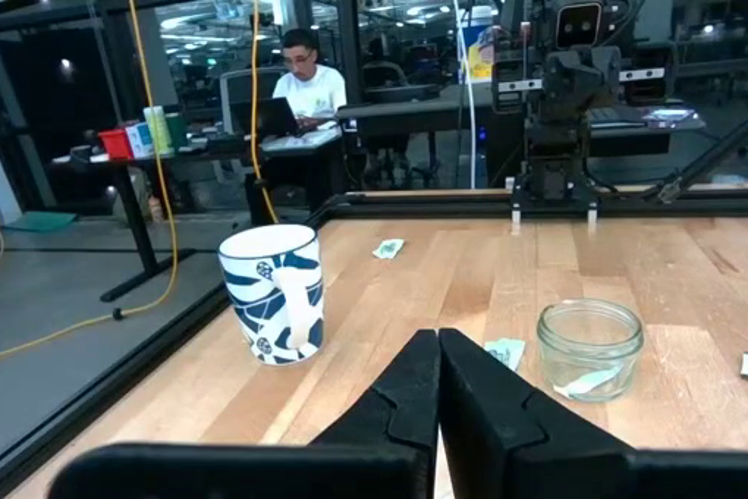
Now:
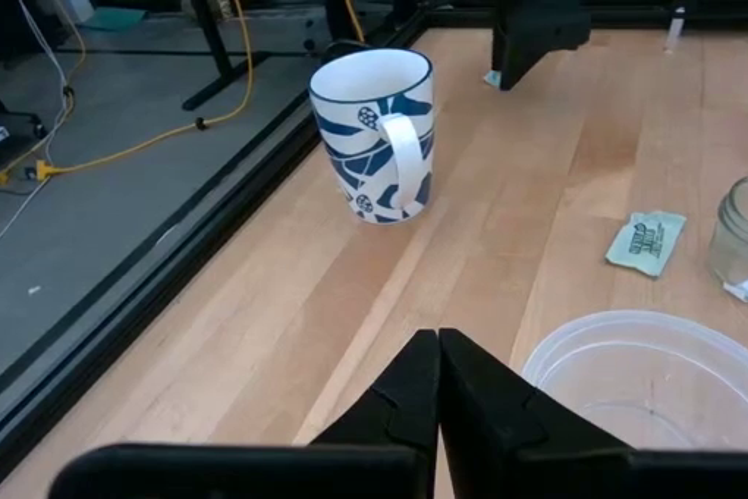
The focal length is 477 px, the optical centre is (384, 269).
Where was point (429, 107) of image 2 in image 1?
[315, 264]
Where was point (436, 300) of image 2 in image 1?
[324, 421]
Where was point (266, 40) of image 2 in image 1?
[193, 239]
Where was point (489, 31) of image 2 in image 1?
[379, 221]
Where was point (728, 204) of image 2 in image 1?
[541, 324]
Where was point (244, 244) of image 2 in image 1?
[149, 390]
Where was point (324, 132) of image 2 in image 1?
[229, 285]
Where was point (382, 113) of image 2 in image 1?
[275, 267]
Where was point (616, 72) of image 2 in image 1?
[475, 247]
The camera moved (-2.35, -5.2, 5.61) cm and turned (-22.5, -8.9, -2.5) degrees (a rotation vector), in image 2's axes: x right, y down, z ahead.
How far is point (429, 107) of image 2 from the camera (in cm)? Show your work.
Same point in image 1: (315, 264)
Lens distortion: small
Corrected for the turn = (315, 264) rotated by (22.5, 8.9, 2.5) degrees = (392, 65)
Disparity in y = 65 - 107 = -42 px
Pixels from centre = 65 - 269 = -204 px
Depth = (focal length × move down - pixels from centre × move ahead) / disparity = (477 × (-5.2) - (-204) × 5.61) / (-42) = (-2480.4 - (-1144.44)) / (-42) = -1335.96 / (-42) = 31.8 cm
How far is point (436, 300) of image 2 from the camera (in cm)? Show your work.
Same point in image 1: (324, 421)
Lens distortion: small
Corrected for the turn = (324, 421) rotated by (22.5, 8.9, 2.5) degrees = (398, 227)
Disparity in y = 227 - 300 = -73 px
Pixels from centre = 227 - 269 = -42 px
Depth = (focal length × move down - pixels from centre × move ahead) / disparity = (477 × (-5.2) - (-42) × 5.61) / (-73) = (-2480.4 - (-235.62)) / (-73) = -2244.78 / (-73) = 30.8 cm
